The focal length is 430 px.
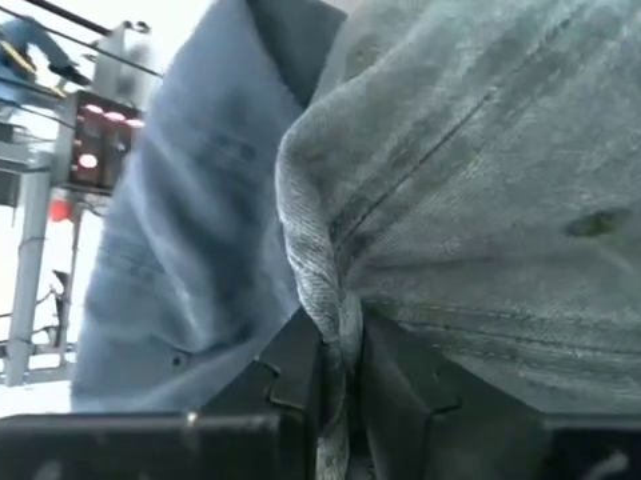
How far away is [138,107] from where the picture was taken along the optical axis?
2481 millimetres

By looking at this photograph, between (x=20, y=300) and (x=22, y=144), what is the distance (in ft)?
2.638

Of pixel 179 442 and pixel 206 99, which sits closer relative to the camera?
pixel 179 442

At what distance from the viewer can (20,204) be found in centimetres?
220.1

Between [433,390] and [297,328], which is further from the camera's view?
[297,328]

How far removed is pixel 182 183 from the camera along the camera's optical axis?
13.2cm

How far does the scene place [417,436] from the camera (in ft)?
0.207

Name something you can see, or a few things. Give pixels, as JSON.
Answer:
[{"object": "grey hat", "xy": [505, 200]}]

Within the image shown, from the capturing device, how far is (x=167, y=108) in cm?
12.6

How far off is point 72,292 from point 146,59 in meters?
1.456

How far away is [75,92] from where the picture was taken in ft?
6.672

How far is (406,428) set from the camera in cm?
6.7

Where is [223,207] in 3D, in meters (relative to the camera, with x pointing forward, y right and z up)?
(0.133, -0.030, 0.010)

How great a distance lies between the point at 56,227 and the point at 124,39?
126.1 centimetres

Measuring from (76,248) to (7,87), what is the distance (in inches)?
43.08

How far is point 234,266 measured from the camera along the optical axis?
0.138m

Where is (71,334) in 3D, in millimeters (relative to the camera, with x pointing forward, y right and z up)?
(2460, -1480, -559)

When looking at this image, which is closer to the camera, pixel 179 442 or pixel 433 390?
pixel 179 442
